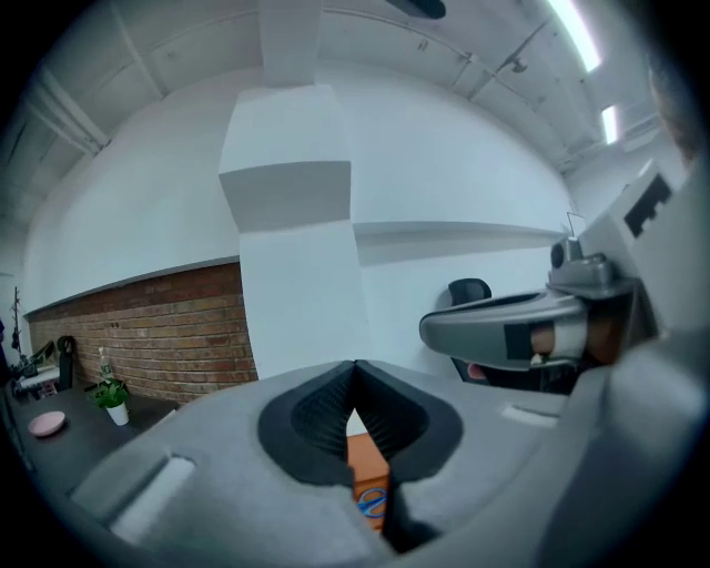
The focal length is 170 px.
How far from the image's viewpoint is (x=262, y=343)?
0.497 metres

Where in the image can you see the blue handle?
(376, 507)

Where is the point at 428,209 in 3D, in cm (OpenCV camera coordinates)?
(34.1, -33.5, 71.0)

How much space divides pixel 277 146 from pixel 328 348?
67.3cm

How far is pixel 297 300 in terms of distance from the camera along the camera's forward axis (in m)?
0.535

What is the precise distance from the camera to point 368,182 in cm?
65.0

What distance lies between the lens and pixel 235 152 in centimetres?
37.0

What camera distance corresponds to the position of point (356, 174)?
2.094ft

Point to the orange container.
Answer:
(372, 472)

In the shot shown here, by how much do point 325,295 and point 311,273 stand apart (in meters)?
0.089

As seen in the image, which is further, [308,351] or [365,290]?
[365,290]

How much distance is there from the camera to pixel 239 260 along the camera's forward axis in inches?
23.85

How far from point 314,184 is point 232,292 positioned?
0.579 metres

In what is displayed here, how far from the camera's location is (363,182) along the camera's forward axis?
0.643 m

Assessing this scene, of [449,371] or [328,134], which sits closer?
[328,134]

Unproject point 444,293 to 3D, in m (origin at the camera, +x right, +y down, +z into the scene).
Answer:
(0.497, 0.072, 0.874)

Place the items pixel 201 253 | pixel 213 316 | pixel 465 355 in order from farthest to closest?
pixel 213 316, pixel 201 253, pixel 465 355

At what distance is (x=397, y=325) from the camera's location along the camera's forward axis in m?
0.804

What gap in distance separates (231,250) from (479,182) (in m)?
1.382
